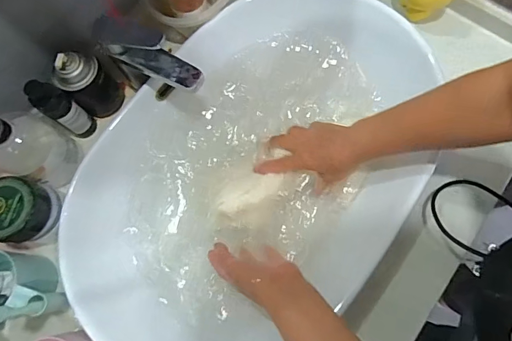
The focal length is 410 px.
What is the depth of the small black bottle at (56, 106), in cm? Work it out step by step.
Endpoints: (25, 84), (95, 132)
Actual size ≈ 11.7 cm
Size in pixels = sqrt((95 - 25)^2 + (132 - 84)^2) = 85 px
Depth = focal length * actual size / size in pixels = 410 * 11.7 / 85 = 56.4 cm
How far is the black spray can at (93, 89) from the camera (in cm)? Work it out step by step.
Endpoints: (56, 54), (119, 110)
Actual size ≈ 11.8 cm
Size in pixels = sqrt((119 - 56)^2 + (110 - 54)^2) = 84 px
Depth = focal length * actual size / size in pixels = 410 * 11.8 / 84 = 57.6 cm
